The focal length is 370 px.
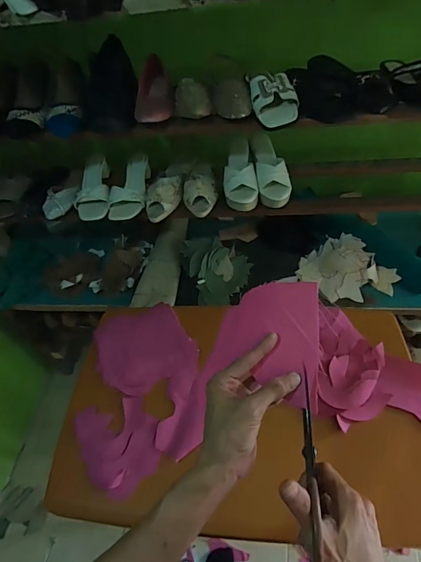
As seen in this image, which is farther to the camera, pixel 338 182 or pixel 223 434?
pixel 338 182

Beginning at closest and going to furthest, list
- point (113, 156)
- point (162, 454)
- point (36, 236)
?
point (162, 454)
point (113, 156)
point (36, 236)

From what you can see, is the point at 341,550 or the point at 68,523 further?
the point at 68,523

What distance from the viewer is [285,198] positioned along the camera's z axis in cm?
89.2

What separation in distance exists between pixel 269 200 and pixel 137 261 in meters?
0.469

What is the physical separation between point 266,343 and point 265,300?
0.064 meters

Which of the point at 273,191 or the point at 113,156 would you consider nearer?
the point at 273,191

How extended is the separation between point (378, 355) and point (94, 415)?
2.063 ft

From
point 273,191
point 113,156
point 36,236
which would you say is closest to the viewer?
point 273,191

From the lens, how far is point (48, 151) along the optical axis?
1129 mm

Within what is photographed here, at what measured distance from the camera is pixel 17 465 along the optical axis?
145.0 centimetres

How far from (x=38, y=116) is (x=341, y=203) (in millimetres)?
938

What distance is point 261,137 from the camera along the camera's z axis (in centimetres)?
96.0

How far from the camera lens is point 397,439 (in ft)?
2.345

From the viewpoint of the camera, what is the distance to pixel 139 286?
1071 mm

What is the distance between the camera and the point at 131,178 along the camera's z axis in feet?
3.292

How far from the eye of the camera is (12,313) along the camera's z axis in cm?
130.7

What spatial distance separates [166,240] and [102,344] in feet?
1.212

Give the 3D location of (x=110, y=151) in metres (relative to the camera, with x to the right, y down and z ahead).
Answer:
(-0.280, -0.364, 1.035)

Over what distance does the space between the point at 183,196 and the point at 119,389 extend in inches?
19.36

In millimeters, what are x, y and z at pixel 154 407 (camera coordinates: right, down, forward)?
(-118, 268, 783)

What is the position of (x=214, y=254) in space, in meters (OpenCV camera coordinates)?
(0.012, -0.079, 1.091)

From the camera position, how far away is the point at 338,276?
1.036 meters
